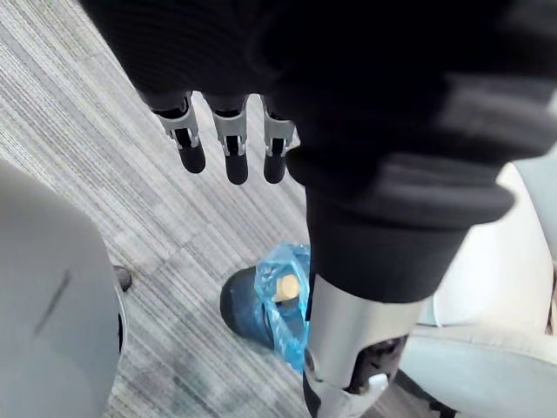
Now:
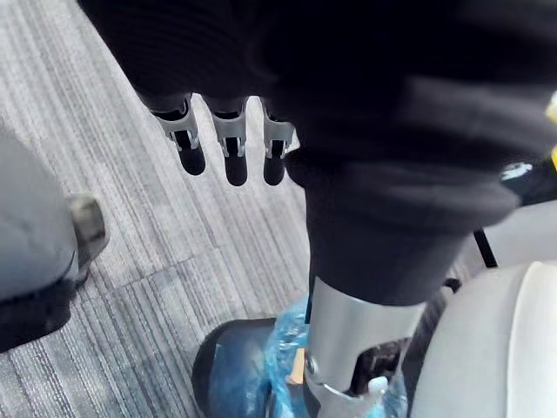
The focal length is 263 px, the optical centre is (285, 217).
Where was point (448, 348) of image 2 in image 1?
hidden
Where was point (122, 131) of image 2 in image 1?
[105, 155]
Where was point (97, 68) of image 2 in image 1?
[62, 108]
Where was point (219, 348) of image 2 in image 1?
[233, 292]
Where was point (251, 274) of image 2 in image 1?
[242, 236]
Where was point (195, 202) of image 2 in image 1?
[182, 195]
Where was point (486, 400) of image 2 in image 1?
hidden
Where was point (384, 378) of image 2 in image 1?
on the gripper
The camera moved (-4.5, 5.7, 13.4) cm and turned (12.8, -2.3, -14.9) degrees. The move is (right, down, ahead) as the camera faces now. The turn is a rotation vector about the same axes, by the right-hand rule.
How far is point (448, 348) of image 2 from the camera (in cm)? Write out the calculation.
In image 1: hidden, so can't triangulate
Depth by eye ≈ 57.2 cm
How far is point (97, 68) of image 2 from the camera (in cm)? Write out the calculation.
In image 1: (62, 108)
Lens distortion: small
With the camera's turn undone = (62, 108) rotated by (-12.8, 2.3, 14.9) degrees = (121, 128)
Disparity in y = 128 − 68 = 60 px
Pixels from centre = 128 − 217 = -89 px
Depth = (focal length × move down − pixels from centre × move ahead) / disparity = (263 × 5.7 − (-89) × 13.4) / 60 = (1499.1 − (-1192.6)) / 60 = 2691.7 / 60 = 44.9 cm
